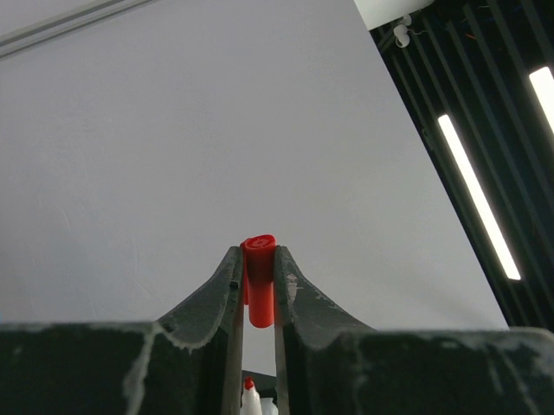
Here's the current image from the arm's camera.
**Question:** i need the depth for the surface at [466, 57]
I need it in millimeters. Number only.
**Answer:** 2184

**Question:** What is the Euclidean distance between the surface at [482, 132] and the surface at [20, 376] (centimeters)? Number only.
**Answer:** 267.9

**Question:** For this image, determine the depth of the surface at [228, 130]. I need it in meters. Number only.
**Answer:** 0.792

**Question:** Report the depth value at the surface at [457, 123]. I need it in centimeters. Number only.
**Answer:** 250.4

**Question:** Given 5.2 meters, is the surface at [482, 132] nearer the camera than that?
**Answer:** Yes

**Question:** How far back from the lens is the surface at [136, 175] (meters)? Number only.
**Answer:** 0.758

